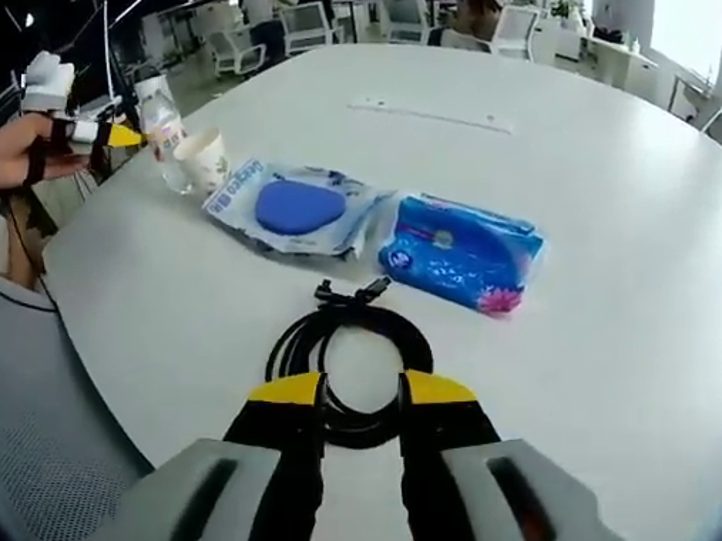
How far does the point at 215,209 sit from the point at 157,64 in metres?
6.013

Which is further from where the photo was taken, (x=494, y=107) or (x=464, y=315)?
(x=494, y=107)

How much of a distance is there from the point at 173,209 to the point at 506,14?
2.295 m

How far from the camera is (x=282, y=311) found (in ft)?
0.796

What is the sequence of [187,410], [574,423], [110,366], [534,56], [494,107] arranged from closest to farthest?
[574,423] < [187,410] < [110,366] < [494,107] < [534,56]

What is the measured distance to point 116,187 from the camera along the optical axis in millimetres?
436

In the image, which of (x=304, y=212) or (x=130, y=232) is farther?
(x=130, y=232)

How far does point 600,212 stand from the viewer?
268mm

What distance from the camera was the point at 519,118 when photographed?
40.9 centimetres

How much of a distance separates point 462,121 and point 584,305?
33.3 centimetres

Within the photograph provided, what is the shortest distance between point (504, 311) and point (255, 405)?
0.190 m

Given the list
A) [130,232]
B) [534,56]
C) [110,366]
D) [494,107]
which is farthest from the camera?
[534,56]

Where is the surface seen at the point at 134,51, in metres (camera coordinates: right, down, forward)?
(-4.107, -3.796, 3.126)

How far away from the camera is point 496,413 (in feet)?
0.572

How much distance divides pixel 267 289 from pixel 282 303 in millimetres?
23

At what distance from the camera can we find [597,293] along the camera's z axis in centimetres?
21.2

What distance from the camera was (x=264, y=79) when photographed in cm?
70.1

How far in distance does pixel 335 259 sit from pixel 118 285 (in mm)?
271

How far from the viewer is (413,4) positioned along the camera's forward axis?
70.46 inches

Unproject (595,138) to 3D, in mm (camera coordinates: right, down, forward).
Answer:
(413, -213, 366)

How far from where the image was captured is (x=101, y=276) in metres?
0.290

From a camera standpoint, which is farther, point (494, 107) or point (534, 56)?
point (534, 56)

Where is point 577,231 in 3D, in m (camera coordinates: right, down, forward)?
(0.229, -0.035, 0.256)
